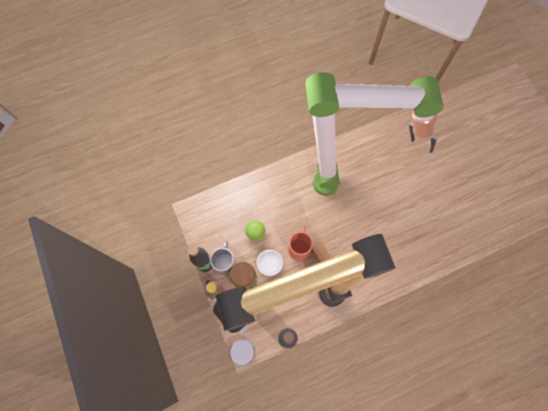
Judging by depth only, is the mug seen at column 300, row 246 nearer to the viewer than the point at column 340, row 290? No.
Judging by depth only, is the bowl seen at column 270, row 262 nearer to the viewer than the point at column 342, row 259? No.
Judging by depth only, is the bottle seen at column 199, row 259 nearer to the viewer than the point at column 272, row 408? Yes.
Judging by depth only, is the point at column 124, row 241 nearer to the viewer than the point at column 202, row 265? No.
